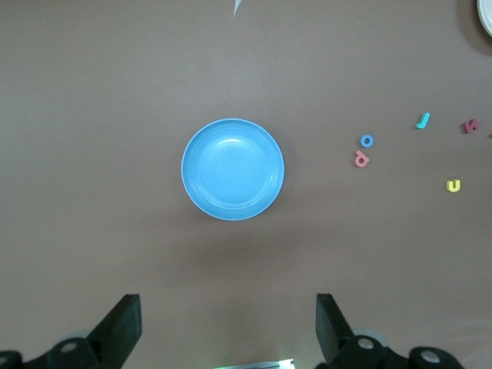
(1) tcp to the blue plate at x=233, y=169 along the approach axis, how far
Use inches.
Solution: 17.0in or so.
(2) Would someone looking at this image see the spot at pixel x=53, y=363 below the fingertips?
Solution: Yes.
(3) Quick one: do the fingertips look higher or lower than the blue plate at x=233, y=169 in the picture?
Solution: The fingertips are lower in the picture.
